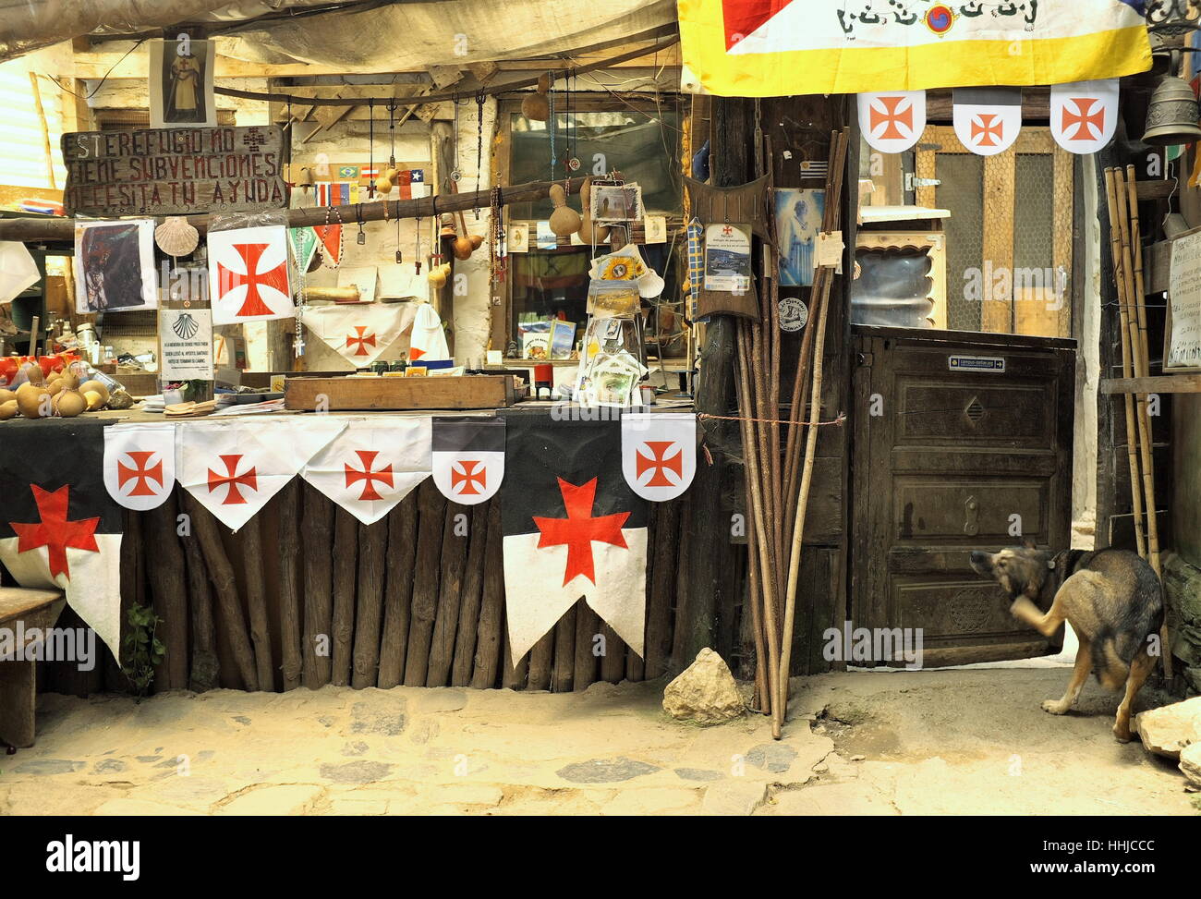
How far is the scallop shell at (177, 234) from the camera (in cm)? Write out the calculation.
Edge pixels: (154, 237), (199, 237)
Physical span ≈ 24.2 cm
Span in the image = 199 - 154 = 45 px
Focal length ≈ 1080 px
Depth = focal length * physical span / span in the image = 1080 * 24.2 / 45 = 580.8 cm
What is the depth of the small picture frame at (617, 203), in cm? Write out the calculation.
Edge pixels: (590, 205), (643, 205)
Physical span ≈ 28.0 cm
Span in the image = 643 - 590 = 53 px
Depth = focal length * physical span / span in the image = 1080 * 28.0 / 53 = 570.6 cm
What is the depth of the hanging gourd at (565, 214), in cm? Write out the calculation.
Edge pixels: (550, 186), (577, 233)
Physical span ≈ 32.0 cm
Span in the image = sqrt((577 - 550)^2 + (233 - 186)^2) = 54 px
Depth = focal length * physical span / span in the image = 1080 * 32.0 / 54 = 640.0 cm
